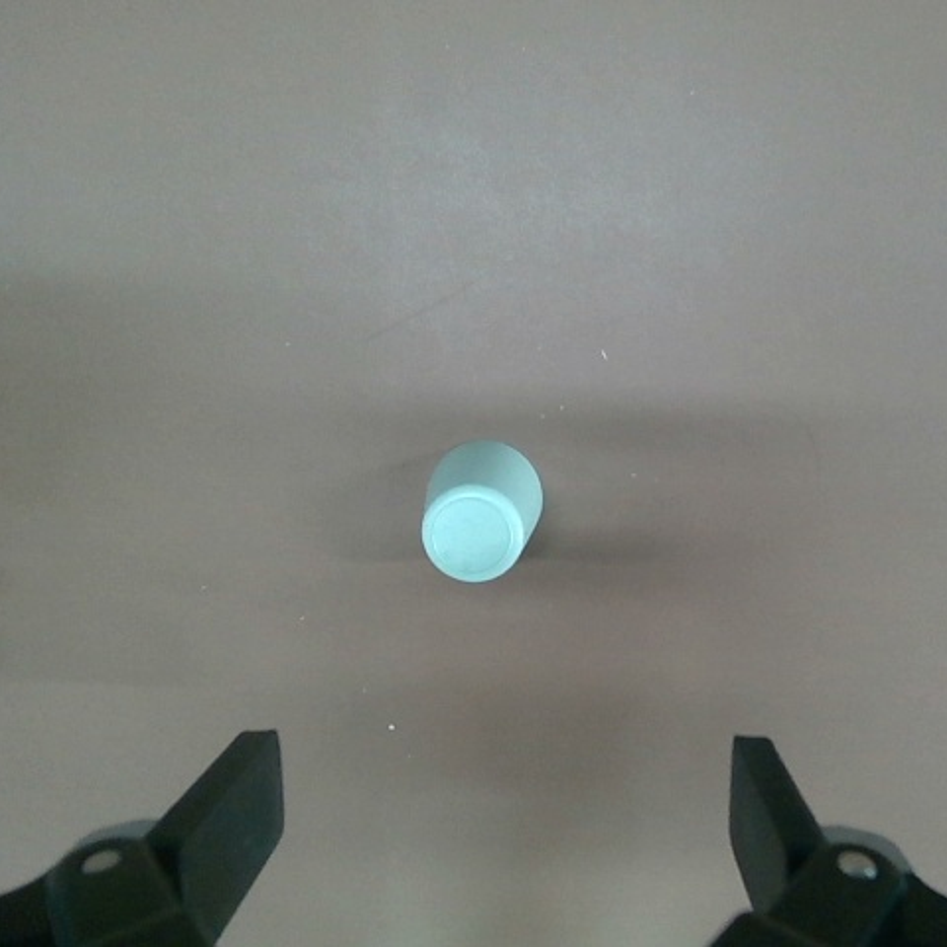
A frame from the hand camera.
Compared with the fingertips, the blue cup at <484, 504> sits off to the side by 30mm left.
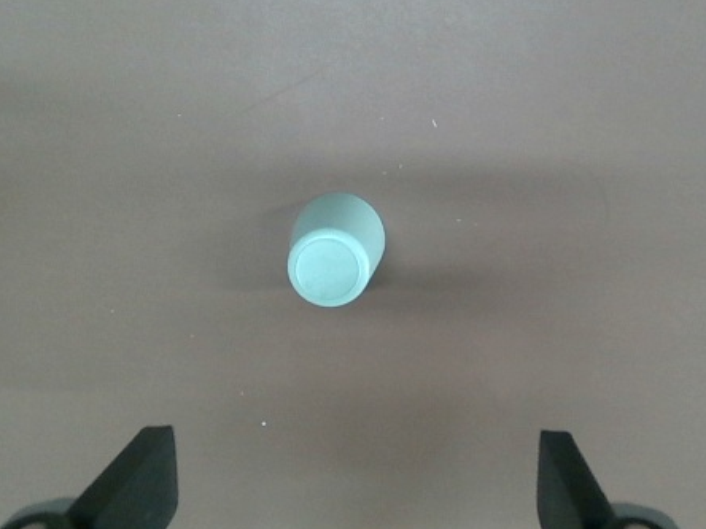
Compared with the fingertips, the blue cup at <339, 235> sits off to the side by 30mm left.
